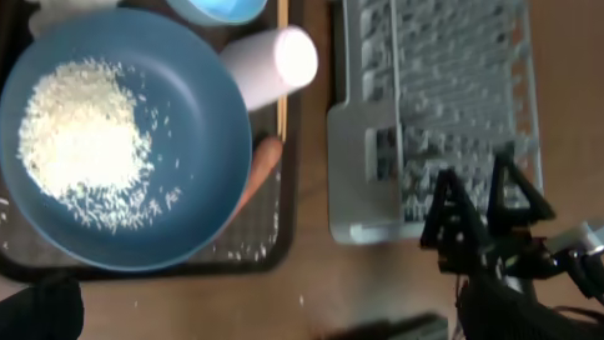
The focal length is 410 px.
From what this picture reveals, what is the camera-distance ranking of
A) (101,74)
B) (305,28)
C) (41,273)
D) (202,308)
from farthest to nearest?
(305,28) → (202,308) → (101,74) → (41,273)

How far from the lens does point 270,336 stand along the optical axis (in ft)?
1.444

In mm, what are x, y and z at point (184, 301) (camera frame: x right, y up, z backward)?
(-109, -121, -371)

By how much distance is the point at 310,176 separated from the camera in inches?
19.61

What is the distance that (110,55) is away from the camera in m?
0.321

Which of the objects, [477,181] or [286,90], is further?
[477,181]

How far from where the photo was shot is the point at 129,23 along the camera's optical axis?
30.7 cm

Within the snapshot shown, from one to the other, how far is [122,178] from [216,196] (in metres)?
0.083

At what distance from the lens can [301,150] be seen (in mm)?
490

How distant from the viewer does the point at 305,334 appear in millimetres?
476

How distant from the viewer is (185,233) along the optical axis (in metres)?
0.345

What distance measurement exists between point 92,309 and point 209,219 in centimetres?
11.6

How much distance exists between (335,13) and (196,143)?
0.920 ft

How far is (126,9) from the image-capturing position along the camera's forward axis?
11.75 inches

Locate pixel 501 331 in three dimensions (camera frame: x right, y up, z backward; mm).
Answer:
(42, -35, -91)

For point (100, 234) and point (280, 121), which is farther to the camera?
point (280, 121)

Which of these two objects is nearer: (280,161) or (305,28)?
(280,161)

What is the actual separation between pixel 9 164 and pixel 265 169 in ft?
0.736

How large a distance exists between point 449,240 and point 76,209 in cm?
32.5

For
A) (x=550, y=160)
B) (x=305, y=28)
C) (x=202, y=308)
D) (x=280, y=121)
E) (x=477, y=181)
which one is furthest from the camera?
(x=550, y=160)

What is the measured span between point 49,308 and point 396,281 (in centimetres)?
57.5

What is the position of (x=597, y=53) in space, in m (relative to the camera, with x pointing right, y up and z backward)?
(0.601, 0.239, -0.859)

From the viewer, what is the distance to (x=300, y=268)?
0.477 metres
